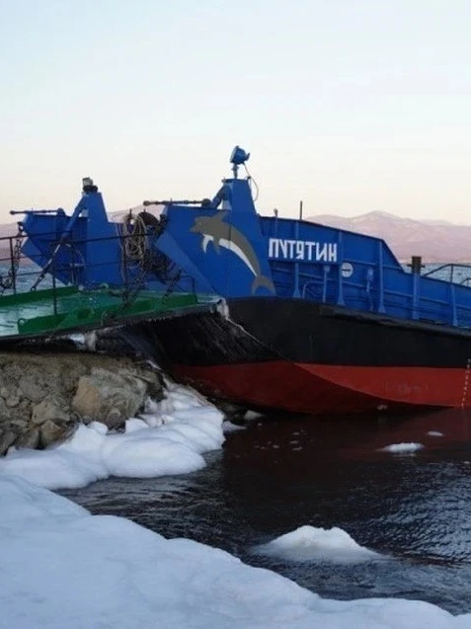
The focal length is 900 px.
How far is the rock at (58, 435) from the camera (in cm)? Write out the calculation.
Edge pixels: (39, 430), (73, 430)
Physical span ≈ 36.9 cm
Span in the image = 73 - 39 = 34 px
Distance = focal length · physical span / span in the image = 900 · 36.9 / 34 = 976.8 cm
